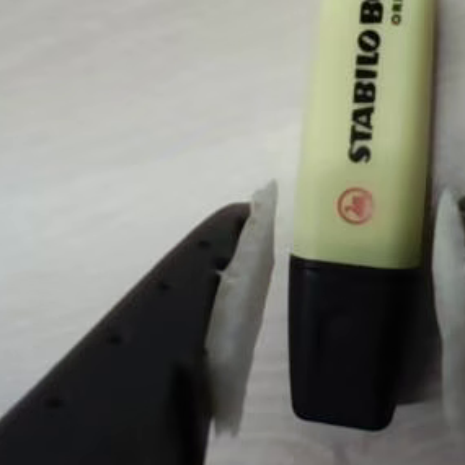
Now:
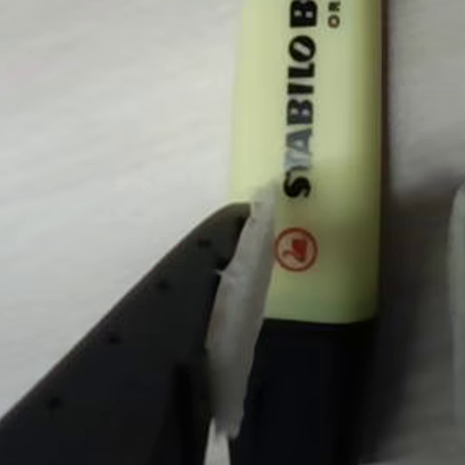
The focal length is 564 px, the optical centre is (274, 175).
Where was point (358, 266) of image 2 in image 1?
moved
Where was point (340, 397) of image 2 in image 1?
moved
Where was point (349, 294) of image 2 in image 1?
moved
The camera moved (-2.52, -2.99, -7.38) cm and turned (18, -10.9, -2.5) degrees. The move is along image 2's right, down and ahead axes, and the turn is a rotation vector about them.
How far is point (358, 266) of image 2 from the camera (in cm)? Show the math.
In image 1: it moved, so can't triangulate
Depth by eye ≈ 12.9 cm
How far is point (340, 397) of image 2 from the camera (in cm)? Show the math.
In image 1: it moved, so can't triangulate
Depth by eye ≈ 12.8 cm
